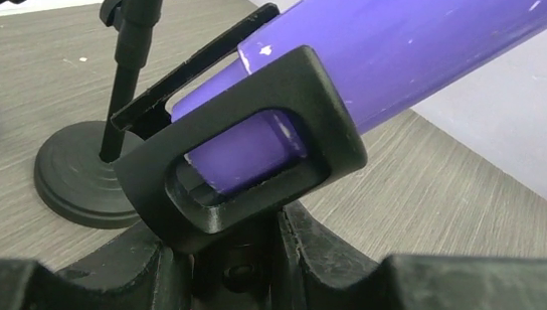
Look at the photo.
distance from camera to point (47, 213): 0.311 meters
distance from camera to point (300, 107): 0.078 meters
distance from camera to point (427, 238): 0.471 meters
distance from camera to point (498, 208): 0.573 meters
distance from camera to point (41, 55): 0.439 meters
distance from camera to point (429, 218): 0.497 meters
